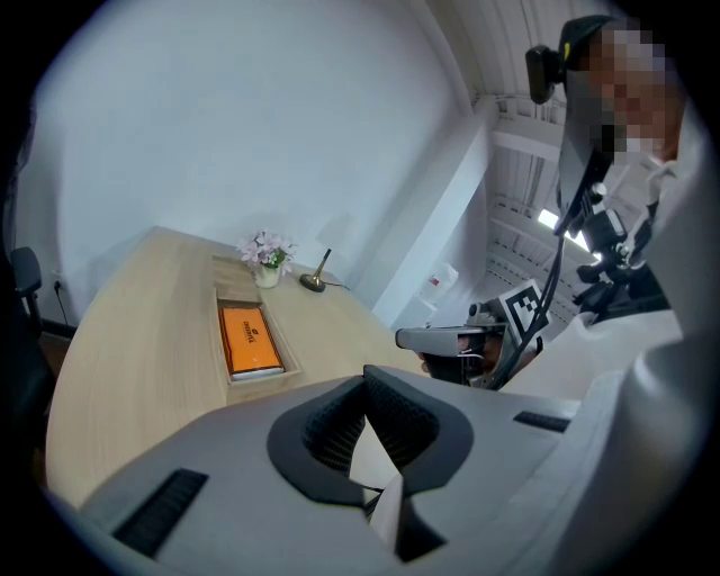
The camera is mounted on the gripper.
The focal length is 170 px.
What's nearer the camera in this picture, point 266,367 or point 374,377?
point 374,377
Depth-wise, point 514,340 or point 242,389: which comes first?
Closer: point 514,340
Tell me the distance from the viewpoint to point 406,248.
Depth: 1.260 meters.
